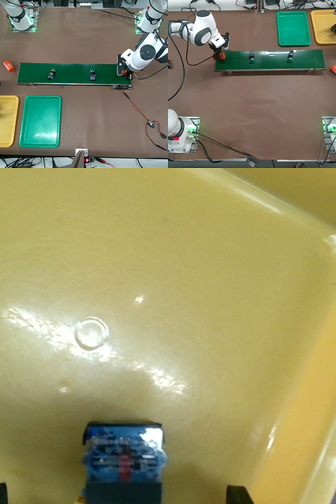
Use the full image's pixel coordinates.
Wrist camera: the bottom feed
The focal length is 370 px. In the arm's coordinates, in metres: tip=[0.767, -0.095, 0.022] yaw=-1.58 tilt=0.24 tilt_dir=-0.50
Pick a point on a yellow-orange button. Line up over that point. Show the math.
Yellow-orange button: at (123, 477)
Where the gripper would land: (120, 495)
Offset right in the picture ~ 0.001 m
Offset up in the picture ~ 0.009 m
Picture right, in the arm's axes = (cos(yaw), sin(yaw)) = (cos(-1.58), sin(-1.58)) = (-0.009, -1.000)
Picture up, in the arm's axes = (-sin(yaw), cos(yaw)) = (1.000, -0.009)
Move = offset right * picture right + offset up * picture up = 0.001 * (-0.009, -1.000) + 0.009 * (1.000, -0.009) = (0.009, -0.001) m
New position = tip + move = (0.767, -0.095) + (0.009, -0.001) = (0.776, -0.096) m
Distance to move = sqrt(0.009**2 + (-0.001)**2) = 0.009 m
Lined up before the move (within 0.02 m)? 0.009 < 0.02, so yes
